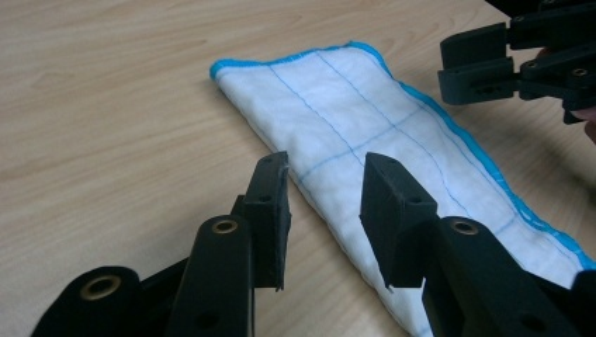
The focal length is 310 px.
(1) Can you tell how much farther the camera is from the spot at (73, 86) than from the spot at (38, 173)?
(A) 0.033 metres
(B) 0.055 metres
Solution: A
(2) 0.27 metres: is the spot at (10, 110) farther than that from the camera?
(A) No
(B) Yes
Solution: A
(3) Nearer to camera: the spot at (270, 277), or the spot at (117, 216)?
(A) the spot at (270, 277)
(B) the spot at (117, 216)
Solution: A
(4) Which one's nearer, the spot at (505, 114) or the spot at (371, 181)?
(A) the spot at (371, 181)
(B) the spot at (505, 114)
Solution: A
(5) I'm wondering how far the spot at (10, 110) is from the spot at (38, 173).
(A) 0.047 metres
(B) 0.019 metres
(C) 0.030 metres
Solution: A
